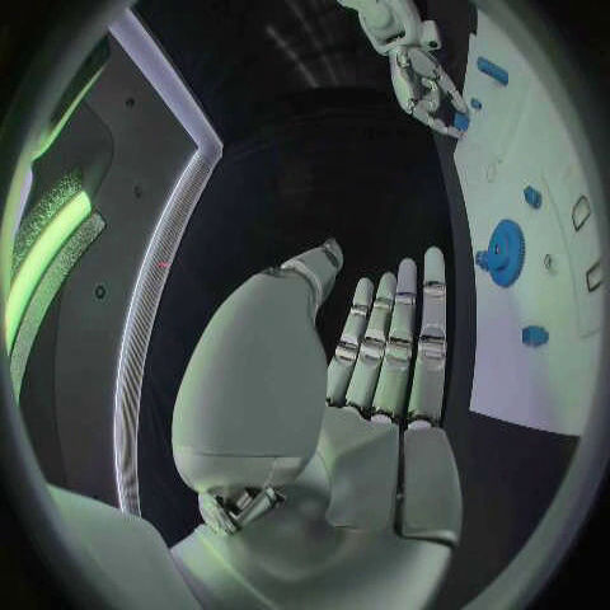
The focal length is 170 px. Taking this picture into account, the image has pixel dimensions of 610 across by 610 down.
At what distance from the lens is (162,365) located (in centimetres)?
77.5

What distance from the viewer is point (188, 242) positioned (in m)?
1.001

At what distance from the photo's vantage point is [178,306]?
33.19 inches

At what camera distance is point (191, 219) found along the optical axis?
43.66 inches

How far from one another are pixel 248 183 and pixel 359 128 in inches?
27.97

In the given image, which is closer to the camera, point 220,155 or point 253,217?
point 253,217

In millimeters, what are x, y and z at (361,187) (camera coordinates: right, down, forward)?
(224, -396, 638)

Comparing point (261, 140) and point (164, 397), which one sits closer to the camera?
point (164, 397)

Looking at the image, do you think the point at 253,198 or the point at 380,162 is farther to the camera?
the point at 253,198

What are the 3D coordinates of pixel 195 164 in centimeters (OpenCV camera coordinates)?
(-103.4, -103.3, 117.3)

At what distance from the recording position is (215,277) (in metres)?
0.793

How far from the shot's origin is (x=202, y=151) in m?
1.223

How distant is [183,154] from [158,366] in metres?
1.447

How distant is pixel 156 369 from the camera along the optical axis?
783 millimetres

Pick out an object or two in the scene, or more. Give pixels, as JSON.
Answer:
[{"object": "gear", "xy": [505, 250]}]

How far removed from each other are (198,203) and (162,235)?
0.360 m

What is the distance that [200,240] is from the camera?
94.6cm

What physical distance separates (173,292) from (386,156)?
1336mm
